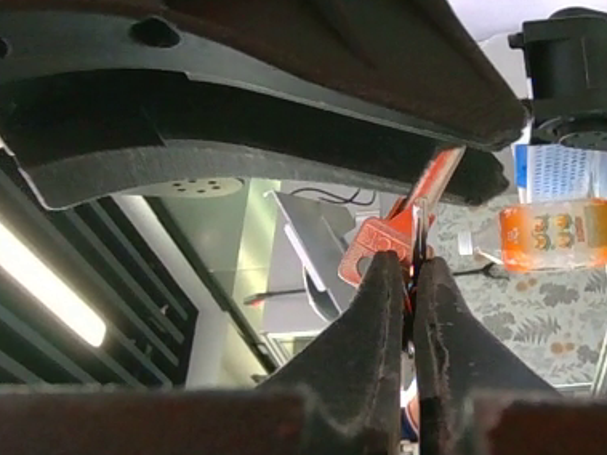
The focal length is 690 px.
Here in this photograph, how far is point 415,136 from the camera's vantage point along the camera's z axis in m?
0.173

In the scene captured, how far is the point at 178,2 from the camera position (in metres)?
0.157

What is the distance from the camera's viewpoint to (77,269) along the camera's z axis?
392.3 cm

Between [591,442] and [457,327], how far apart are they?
6.5 centimetres

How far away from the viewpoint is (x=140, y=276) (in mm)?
4402

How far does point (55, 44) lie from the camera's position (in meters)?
0.148

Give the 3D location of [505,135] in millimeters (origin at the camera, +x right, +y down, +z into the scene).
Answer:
(43, -20, 144)

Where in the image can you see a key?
(381, 239)

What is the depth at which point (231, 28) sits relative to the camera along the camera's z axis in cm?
15.3

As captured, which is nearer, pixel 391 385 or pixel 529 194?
pixel 391 385

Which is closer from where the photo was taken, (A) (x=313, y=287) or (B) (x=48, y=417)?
(B) (x=48, y=417)

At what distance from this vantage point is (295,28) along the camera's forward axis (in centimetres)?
15.4

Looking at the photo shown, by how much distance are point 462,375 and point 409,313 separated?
3.0 cm

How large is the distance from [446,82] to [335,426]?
118 mm

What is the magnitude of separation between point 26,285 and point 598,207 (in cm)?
330.4

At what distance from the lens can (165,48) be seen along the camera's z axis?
0.149m

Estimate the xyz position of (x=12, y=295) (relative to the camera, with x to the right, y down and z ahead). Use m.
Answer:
(-1.374, 0.317, 3.621)

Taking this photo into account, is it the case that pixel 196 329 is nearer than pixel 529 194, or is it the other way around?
pixel 529 194
